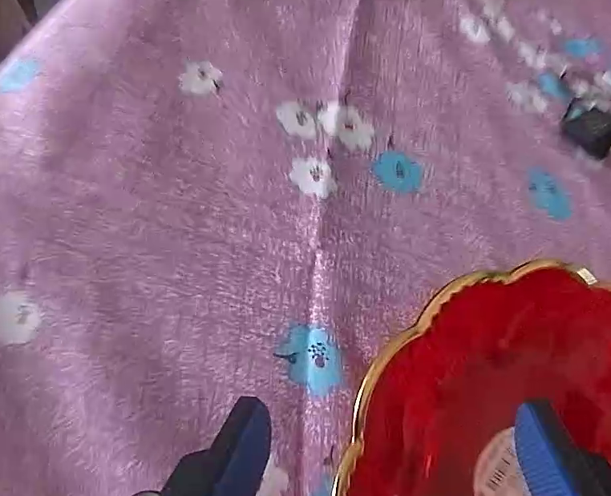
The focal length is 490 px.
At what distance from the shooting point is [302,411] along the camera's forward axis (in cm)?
16.3

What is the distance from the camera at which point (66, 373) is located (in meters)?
0.149

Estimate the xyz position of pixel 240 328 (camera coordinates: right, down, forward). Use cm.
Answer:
(-2.3, 2.8, 17.0)

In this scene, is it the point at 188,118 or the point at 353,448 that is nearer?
the point at 353,448

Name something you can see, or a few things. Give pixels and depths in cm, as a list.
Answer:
- purple flowered cloth (155, 185): 18.4 cm
- red scalloped plate (475, 377): 17.3 cm

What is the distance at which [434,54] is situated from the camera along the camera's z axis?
0.826ft

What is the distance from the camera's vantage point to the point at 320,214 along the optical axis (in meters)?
0.195

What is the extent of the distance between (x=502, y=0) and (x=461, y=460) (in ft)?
0.965

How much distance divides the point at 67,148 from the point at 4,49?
1.142 meters

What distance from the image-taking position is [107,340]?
157 mm

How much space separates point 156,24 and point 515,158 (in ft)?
0.633

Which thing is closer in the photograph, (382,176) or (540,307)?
(540,307)

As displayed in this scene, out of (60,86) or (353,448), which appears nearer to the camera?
(353,448)

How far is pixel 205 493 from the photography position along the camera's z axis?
81 mm

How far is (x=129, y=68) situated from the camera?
0.204 m

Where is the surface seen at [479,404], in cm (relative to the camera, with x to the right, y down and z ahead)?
(6.5, 5.9, 17.2)

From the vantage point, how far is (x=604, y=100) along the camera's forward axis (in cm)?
27.2
